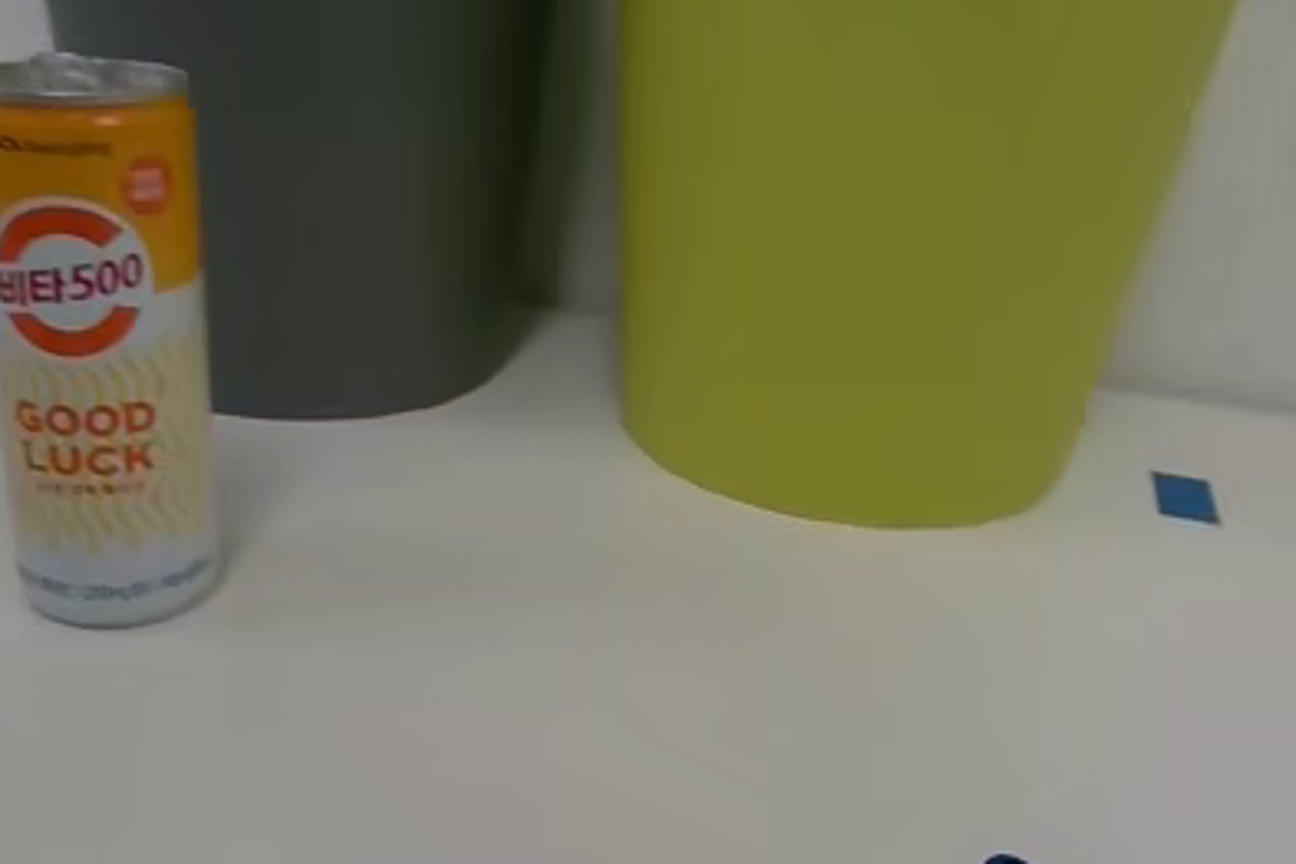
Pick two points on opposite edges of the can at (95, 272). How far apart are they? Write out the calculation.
Physical size ≈ 13.9 cm
Edges: (65, 53), (143, 622)
Size in pixels = √((143 - 65)² + (622 - 53)²) = 574 px
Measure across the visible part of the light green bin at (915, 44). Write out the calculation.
Physical size ≈ 16.4 cm
Edges: (621, 85), (1202, 85)
Size in pixels = 1202 - 621 = 581 px
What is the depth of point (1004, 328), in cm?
37.3
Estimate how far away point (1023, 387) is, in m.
0.388
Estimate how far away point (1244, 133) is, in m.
0.476
